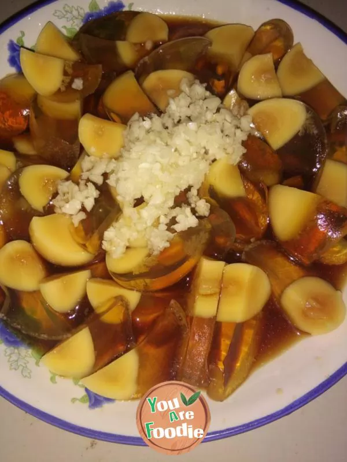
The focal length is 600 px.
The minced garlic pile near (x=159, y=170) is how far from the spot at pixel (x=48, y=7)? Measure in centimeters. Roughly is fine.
10 centimeters
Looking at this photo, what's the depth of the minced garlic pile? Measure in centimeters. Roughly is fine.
26 centimeters
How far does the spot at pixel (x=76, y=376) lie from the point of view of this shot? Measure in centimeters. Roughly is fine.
28 centimeters
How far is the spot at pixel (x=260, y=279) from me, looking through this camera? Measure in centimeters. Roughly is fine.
27 centimeters
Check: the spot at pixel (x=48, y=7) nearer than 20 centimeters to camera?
Nope
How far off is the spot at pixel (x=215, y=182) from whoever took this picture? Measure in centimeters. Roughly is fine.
27 centimeters
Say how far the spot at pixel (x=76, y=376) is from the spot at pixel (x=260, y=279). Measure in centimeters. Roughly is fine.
10 centimeters
